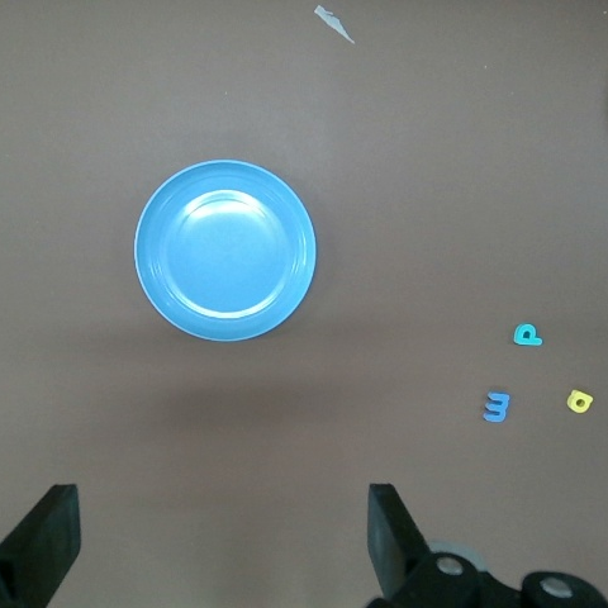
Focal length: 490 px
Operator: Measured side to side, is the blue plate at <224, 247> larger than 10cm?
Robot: Yes.
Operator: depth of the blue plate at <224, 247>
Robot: About 55.4cm.
